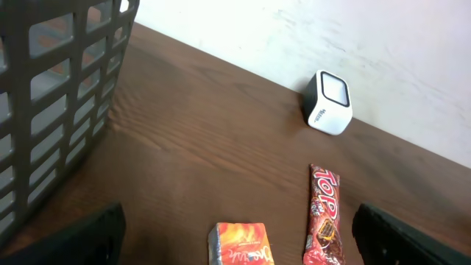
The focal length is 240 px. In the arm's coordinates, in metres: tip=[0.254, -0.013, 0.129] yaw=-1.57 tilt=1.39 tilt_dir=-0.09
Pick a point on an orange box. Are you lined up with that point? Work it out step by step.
Orange box: at (238, 240)
Going straight down, the gripper lands: below the picture
Offset right in the picture ≈ 0.053 m
Offset up in the picture ≈ 0.057 m
Picture right, in the arm's axes = (cos(yaw), sin(yaw)) = (cos(-1.57), sin(-1.57)) = (0.001, -1.000)
Picture up, in the arm's axes = (-sin(yaw), cos(yaw)) = (1.000, 0.001)
Move = offset right · picture right + offset up · picture up = 0.053 · (0.001, -1.000) + 0.057 · (1.000, 0.001) = (0.057, -0.053) m
Goal = tip + move = (0.254, -0.013) + (0.057, -0.053) = (0.311, -0.066) m
Distance to move = √(0.057² + (-0.053)²) = 0.078 m
Lined up (within 0.02 m)? 0.078 ≥ 0.02, so no
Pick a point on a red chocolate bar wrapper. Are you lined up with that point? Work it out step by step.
Red chocolate bar wrapper: at (324, 252)
Going straight down, the gripper lands: below the picture
Offset right in the picture ≈ 0.167 m
Offset up in the picture ≈ 0.074 m
Picture right, in the arm's axes = (cos(yaw), sin(yaw)) = (cos(-1.57), sin(-1.57)) = (0.001, -1.000)
Picture up, in the arm's axes = (-sin(yaw), cos(yaw)) = (1.000, 0.001)
Move = offset right · picture right + offset up · picture up = 0.167 · (0.001, -1.000) + 0.074 · (1.000, 0.001) = (0.074, -0.167) m
Goal = tip + move = (0.254, -0.013) + (0.074, -0.167) = (0.328, -0.180) m
Distance to move = √(0.074² + (-0.167)²) = 0.183 m
Lined up (within 0.02 m)? 0.183 ≥ 0.02, so no
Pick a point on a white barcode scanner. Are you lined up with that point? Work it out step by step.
White barcode scanner: at (327, 103)
Going straight down, the gripper lands: below the picture
Offset right in the picture ≈ 0.229 m
Offset up in the picture ≈ 0.355 m
Picture right, in the arm's axes = (cos(yaw), sin(yaw)) = (cos(-1.57), sin(-1.57)) = (0.001, -1.000)
Picture up, in the arm's axes = (-sin(yaw), cos(yaw)) = (1.000, 0.001)
Move = offset right · picture right + offset up · picture up = 0.229 · (0.001, -1.000) + 0.355 · (1.000, 0.001) = (0.355, -0.229) m
Goal = tip + move = (0.254, -0.013) + (0.355, -0.229) = (0.609, -0.242) m
Distance to move = √(0.355² + (-0.229)²) = 0.422 m
Lined up (within 0.02 m)? 0.422 ≥ 0.02, so no
